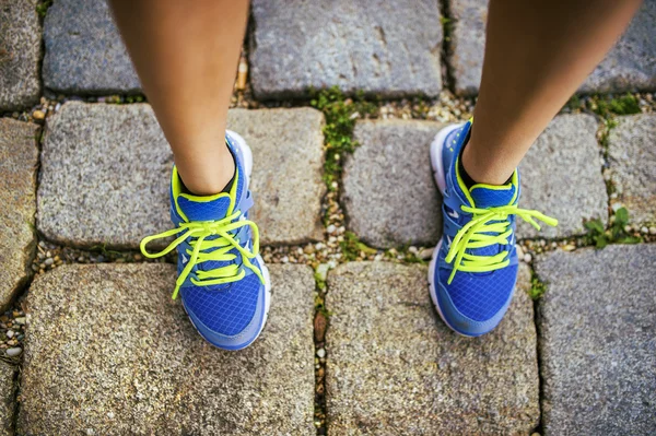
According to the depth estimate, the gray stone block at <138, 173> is 32.3 in from the camera.
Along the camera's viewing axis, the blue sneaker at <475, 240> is 29.5 in out.
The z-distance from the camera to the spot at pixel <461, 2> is 35.1 in.
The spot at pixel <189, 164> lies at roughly 25.5 in from the camera.
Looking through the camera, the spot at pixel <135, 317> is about 30.5 in away.
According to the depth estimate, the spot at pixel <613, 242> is 32.1 in from the camera.
